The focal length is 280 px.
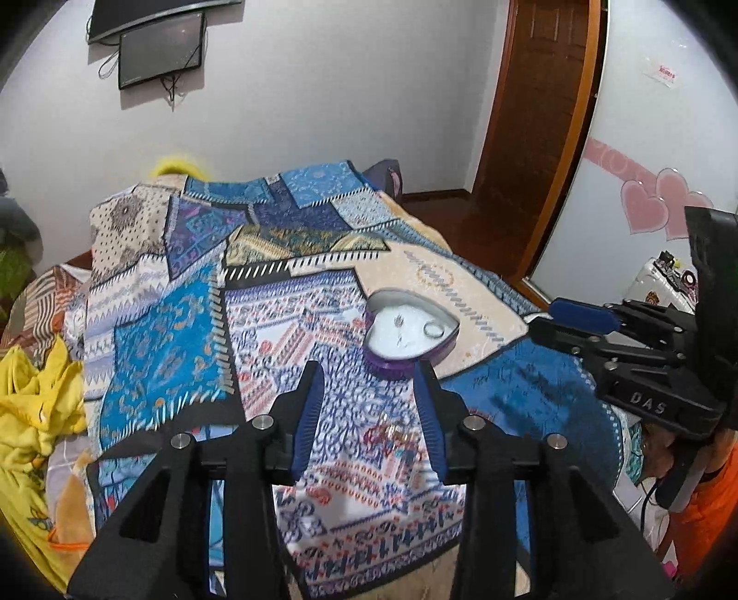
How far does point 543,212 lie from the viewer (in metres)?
1.035

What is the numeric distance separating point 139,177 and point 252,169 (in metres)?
0.600

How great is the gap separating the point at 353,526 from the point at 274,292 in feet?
0.847

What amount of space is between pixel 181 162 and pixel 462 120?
1807 mm

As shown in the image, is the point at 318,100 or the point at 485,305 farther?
the point at 318,100

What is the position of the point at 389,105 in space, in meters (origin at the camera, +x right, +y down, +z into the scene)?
(0.112, -1.112, 1.371)

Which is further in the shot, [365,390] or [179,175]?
[179,175]

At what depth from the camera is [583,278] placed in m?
0.976

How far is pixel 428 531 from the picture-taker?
147 millimetres

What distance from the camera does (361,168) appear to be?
62.57 inches

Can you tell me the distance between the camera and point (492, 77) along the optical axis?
1.456m

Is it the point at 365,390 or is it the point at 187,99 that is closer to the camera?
the point at 365,390

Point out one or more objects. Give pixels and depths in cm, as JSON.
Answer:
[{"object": "brown door", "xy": [540, 139], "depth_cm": 138.2}, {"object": "heart-shaped tin", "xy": [449, 345], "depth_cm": 27.4}, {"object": "small stud", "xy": [398, 319], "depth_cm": 30.1}]

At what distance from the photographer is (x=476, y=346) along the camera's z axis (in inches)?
11.50

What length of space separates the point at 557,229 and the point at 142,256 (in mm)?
1412

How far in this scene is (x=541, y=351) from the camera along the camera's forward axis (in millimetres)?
279

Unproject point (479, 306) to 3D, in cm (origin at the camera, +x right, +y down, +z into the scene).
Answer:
(14.0, 1.1, 34.3)

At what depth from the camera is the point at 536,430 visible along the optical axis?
21.0cm
